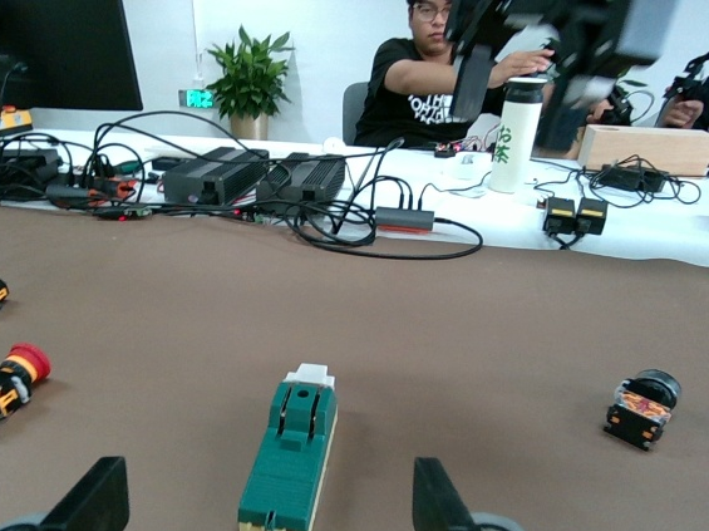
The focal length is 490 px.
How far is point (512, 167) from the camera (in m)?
0.991
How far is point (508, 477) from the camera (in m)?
0.350
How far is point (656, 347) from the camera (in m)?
0.500
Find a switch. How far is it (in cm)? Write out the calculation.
Position in the image: (290, 457)
Endpoints: (260, 445), (327, 461)
Size in the image = √((327 - 260)² + (461 - 445)²) = 69 px
Physical size ≈ 4.7 cm
Distance from the camera = focal length × physical size / size in the image = 490 × 4.7 / 69 = 33.4 cm
